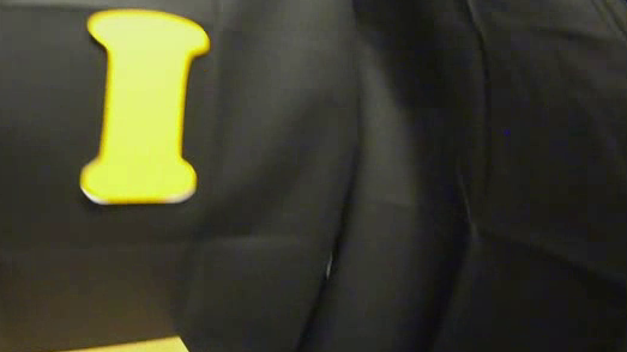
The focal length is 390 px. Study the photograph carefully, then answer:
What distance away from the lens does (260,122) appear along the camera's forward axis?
60.7 centimetres

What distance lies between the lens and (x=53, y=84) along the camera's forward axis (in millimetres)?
395

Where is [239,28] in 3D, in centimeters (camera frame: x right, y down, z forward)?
(-9.2, -27.0, 57.3)

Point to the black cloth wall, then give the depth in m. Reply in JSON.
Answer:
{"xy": [458, 241], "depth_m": 0.615}

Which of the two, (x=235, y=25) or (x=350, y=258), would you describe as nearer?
(x=235, y=25)

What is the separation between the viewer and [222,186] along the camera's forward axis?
577mm

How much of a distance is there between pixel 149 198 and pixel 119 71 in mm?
209

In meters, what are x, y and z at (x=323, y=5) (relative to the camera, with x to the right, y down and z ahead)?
(0.056, -0.376, 0.696)

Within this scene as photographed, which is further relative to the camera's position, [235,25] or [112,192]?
[235,25]

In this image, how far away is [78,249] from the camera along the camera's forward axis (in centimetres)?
44.8

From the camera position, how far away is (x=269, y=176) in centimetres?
62.6

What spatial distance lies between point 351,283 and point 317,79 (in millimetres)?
416

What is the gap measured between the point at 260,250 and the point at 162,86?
1.128 feet

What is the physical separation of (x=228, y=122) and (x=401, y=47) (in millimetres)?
411

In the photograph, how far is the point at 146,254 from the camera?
51.8 cm

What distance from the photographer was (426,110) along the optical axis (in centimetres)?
69.4

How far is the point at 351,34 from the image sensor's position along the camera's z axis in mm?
750

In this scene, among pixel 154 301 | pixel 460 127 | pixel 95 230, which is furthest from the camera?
pixel 460 127
